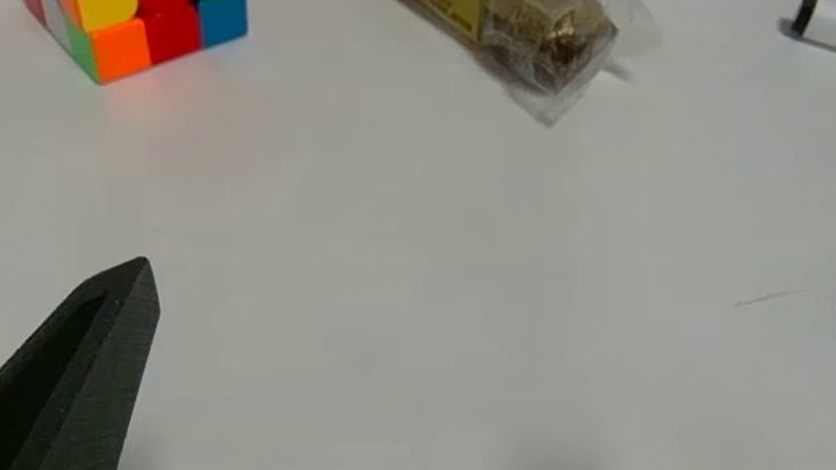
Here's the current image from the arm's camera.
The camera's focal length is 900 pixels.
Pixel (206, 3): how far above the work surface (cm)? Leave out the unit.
1.8

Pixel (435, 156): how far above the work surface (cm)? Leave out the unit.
0.0

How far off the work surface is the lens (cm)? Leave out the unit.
18.0

